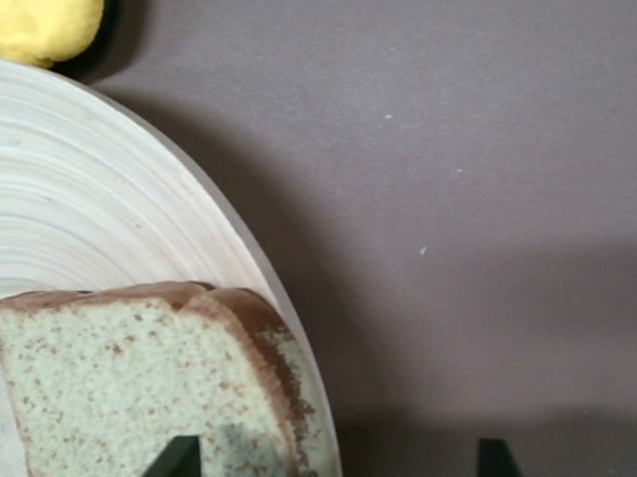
How far is the bread located at x=129, y=383 located from the plate located at x=41, y=191? -> 0.083 m.
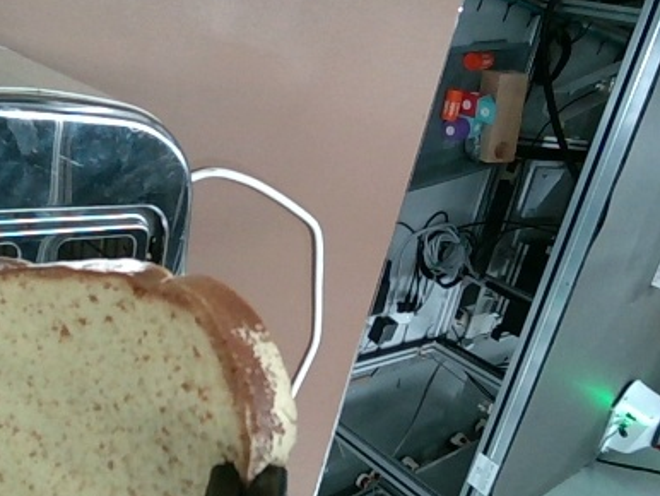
How far is the bread located at x=103, y=416 located from point x=315, y=342? -> 0.549 m.
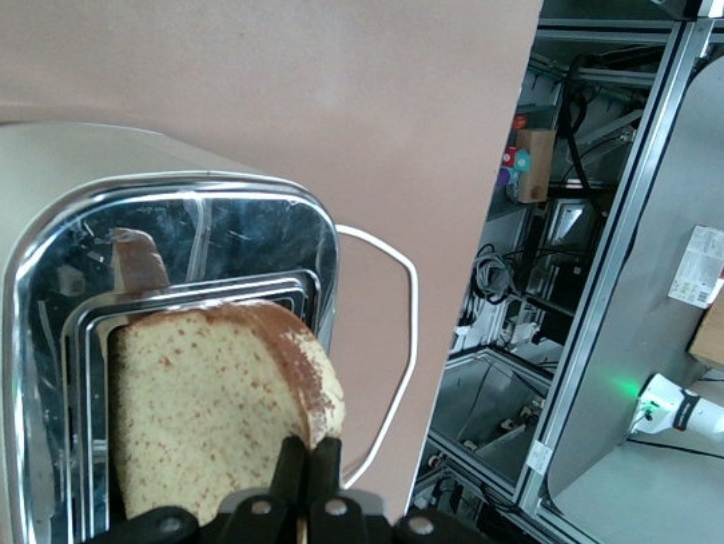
How far is the bread located at x=205, y=413 located from point x=321, y=143? -> 0.329 m.
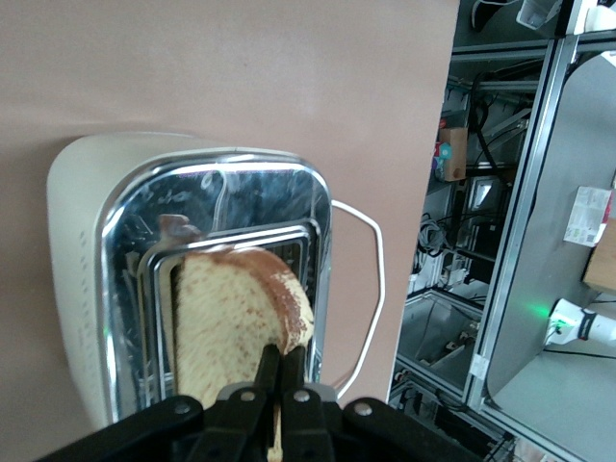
How far is the bread located at x=231, y=328 located from point x=78, y=283? -> 0.112 m.
